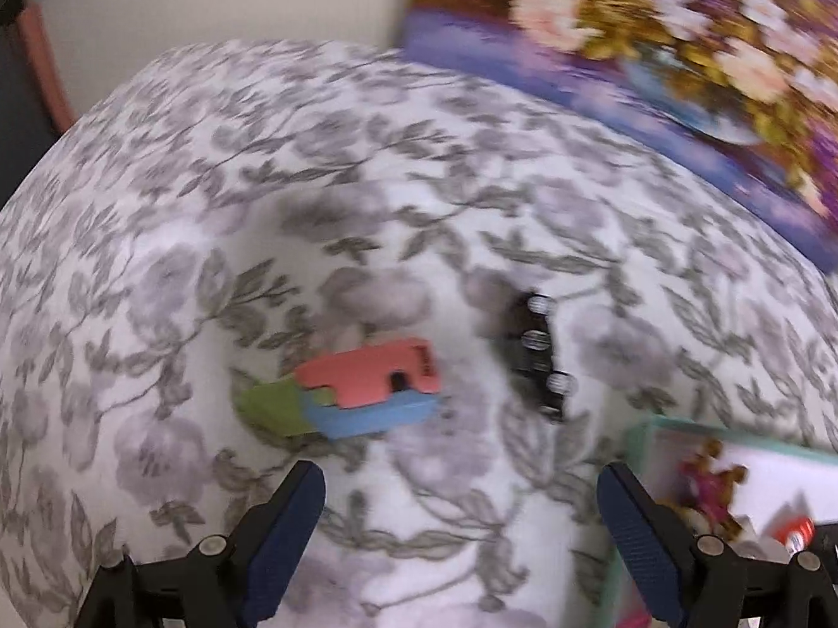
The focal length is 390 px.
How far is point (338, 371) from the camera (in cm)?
18.6
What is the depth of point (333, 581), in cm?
16.6
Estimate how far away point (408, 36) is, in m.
0.318
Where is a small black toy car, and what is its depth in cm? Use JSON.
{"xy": [528, 348], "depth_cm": 19.4}
